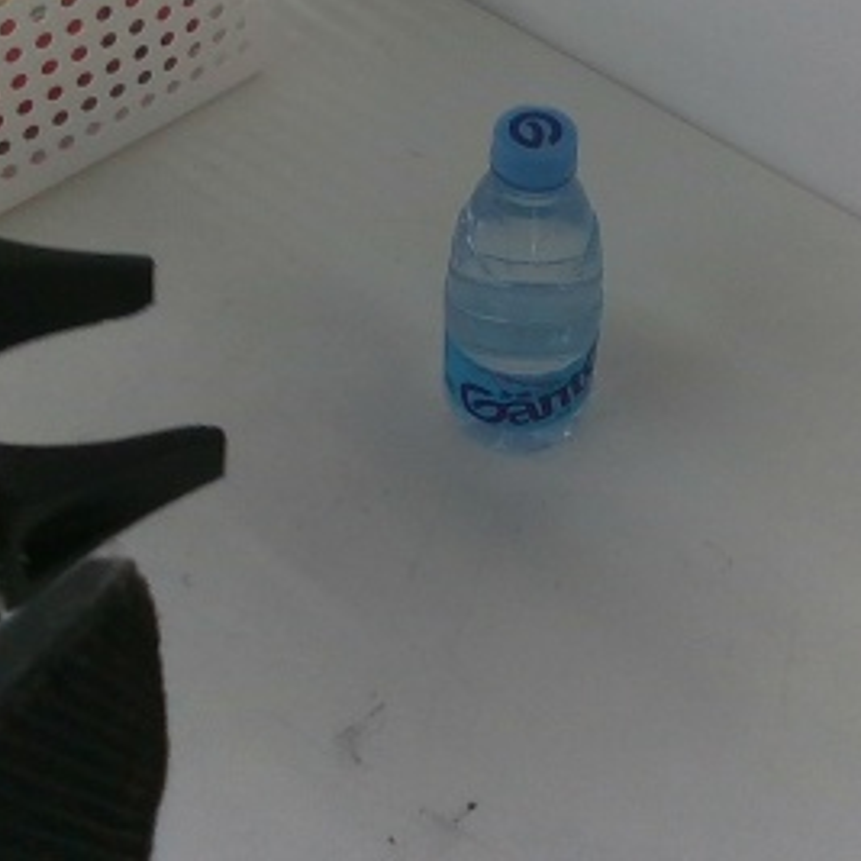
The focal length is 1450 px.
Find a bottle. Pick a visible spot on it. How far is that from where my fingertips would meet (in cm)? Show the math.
Where the fingertips would meet: at (597, 682), depth ~ 11.9 cm
Bottle: at (524, 249), depth ~ 54.3 cm
Ahead = object depth - fingertip depth = 54.3 - 11.9 = 42.4 cm
Right of the fingertips ~ -0.1 cm
Down from the fingertips ~ -4.7 cm
Total distance = sqrt(ahead**2 + right**2 + down**2) = sqrt(42.4**2 + (-0.1)**2 + (-4.7)**2) = 42.7 cm
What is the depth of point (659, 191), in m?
0.742
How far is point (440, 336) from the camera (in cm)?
66.7
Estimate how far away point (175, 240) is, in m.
0.694
